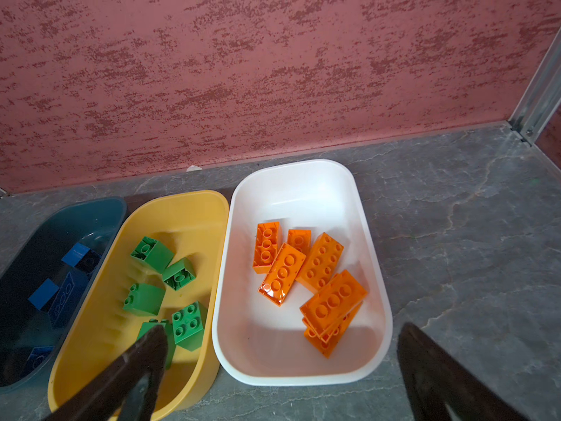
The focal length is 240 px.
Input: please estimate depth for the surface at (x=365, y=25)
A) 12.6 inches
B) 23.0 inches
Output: A
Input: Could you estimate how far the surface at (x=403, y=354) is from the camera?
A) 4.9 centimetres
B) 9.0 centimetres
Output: B
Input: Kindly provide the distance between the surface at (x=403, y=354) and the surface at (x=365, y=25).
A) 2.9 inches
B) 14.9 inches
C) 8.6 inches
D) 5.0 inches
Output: B
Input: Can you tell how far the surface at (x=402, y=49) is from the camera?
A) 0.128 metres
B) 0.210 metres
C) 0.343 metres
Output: C
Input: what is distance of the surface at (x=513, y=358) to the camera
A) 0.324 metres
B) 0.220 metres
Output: B
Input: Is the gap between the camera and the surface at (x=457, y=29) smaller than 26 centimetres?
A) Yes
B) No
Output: B
